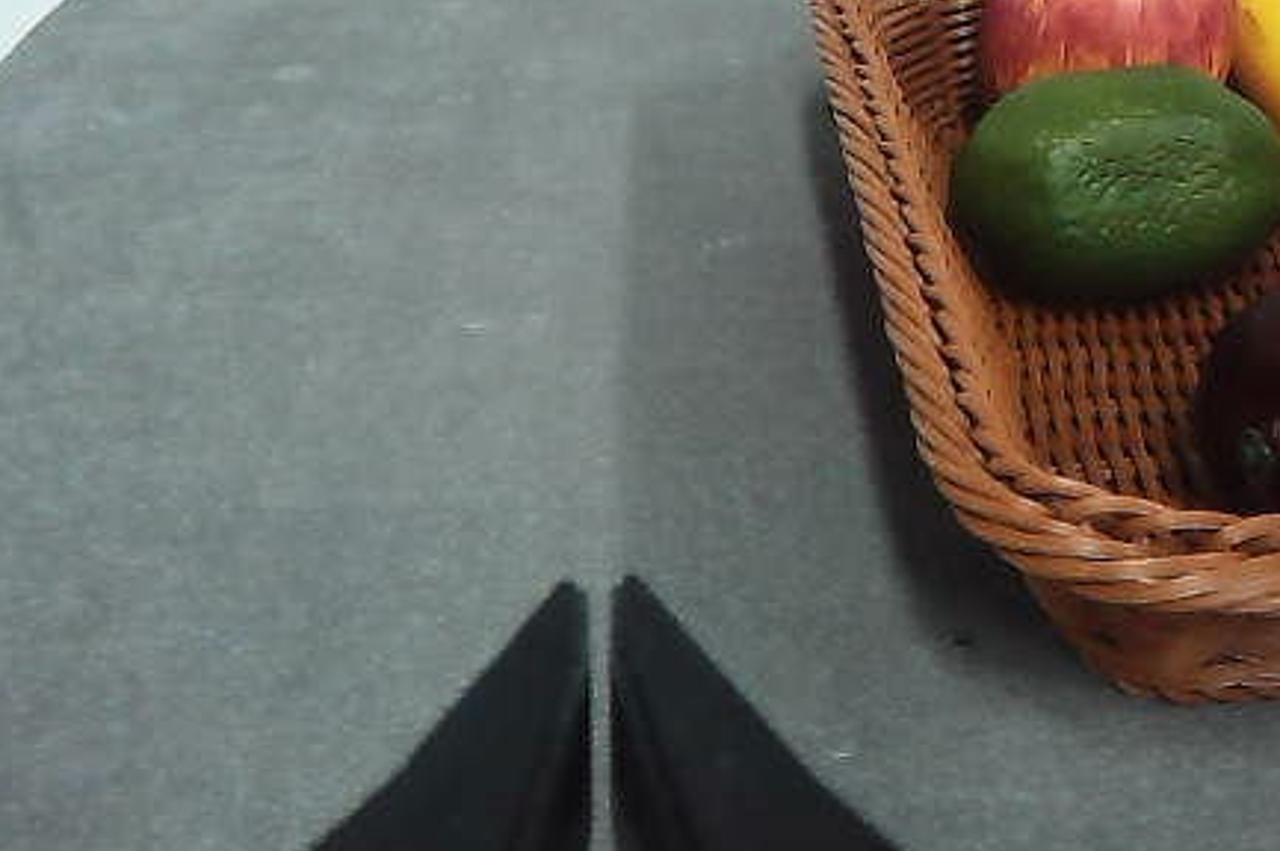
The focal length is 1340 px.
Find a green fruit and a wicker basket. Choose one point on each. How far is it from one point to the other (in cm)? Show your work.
Green fruit: pixel (1115, 178), depth ≈ 31.5 cm
Wicker basket: pixel (1047, 406), depth ≈ 31.1 cm
Difference across the image ≈ 5.6 cm
Depth difference = 31.5 − 31.1 = 0.4 cm
Straight-line distance = √(difference across the image² + depth difference²) = √(5.6² + 0.4²) = 5.6 cm
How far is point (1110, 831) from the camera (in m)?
0.23
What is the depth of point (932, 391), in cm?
23.5
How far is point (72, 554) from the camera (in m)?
0.31
